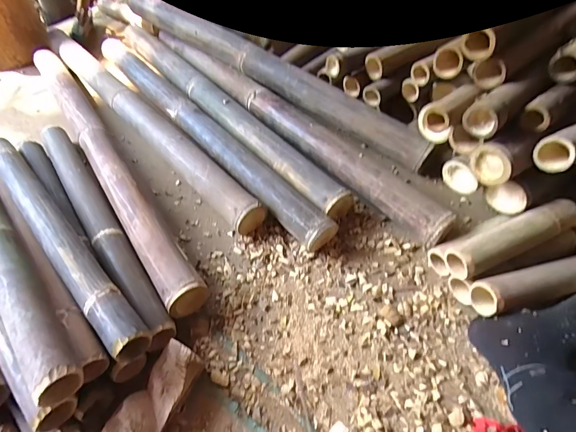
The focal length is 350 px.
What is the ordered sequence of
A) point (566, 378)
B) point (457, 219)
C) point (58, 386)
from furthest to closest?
point (457, 219) → point (566, 378) → point (58, 386)

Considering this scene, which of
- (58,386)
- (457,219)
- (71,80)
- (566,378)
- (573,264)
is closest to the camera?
(58,386)

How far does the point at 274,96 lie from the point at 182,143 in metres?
0.273

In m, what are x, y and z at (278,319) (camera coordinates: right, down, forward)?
(-0.019, 0.183, 0.624)

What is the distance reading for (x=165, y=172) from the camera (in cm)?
83.7

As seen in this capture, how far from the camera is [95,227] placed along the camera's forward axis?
2.182 feet

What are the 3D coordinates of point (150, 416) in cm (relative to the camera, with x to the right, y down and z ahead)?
(-20.0, 29.0, 49.2)

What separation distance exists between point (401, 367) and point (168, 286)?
0.402m

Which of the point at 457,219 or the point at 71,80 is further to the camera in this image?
the point at 71,80

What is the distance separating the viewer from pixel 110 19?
4.511 ft

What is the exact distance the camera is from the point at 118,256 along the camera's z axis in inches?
25.01

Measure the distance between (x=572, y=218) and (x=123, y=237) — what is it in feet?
2.630

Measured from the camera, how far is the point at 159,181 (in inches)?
32.30

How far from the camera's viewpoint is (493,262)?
595mm

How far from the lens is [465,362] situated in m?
0.586

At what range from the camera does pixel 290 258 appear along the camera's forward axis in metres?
0.690

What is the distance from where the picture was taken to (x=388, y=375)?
0.572 metres

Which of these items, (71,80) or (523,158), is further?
(71,80)

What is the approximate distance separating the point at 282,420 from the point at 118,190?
1.735 ft

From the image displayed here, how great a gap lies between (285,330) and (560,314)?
0.399 m

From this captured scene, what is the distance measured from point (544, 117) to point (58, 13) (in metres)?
2.220

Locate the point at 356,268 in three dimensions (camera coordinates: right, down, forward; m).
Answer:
(0.127, 0.100, 0.683)
